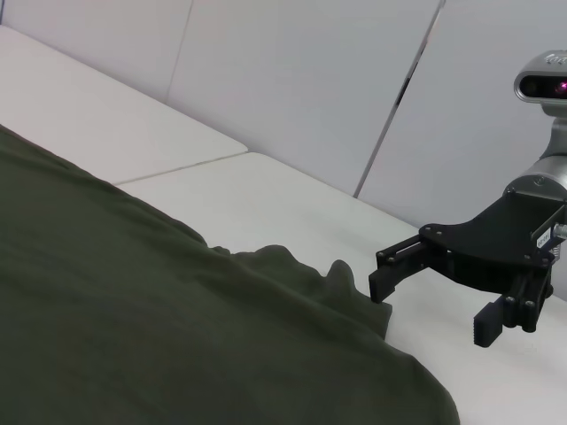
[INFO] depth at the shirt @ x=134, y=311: 39.7 cm
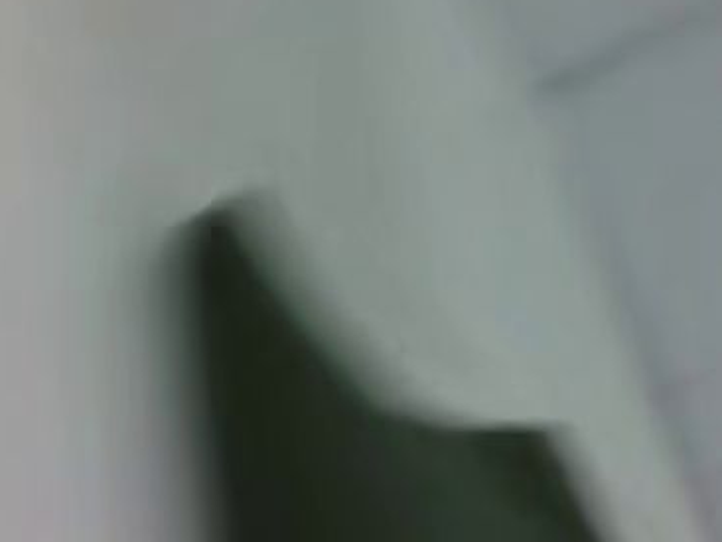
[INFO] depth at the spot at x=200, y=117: 41.9 cm
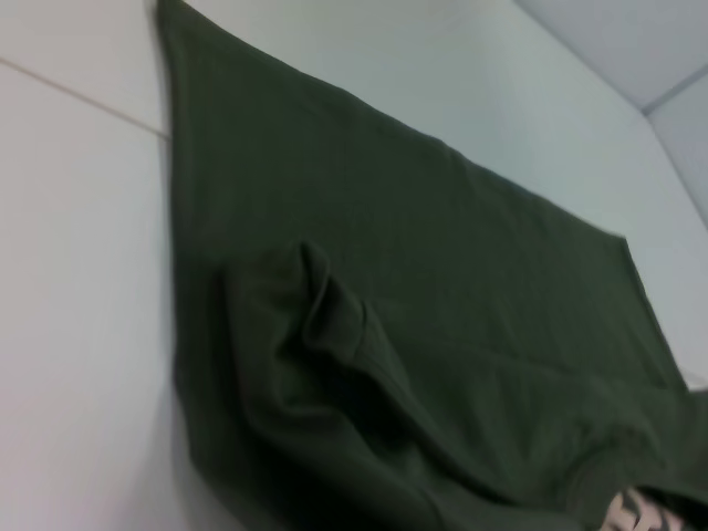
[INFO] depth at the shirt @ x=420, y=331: 38.3 cm
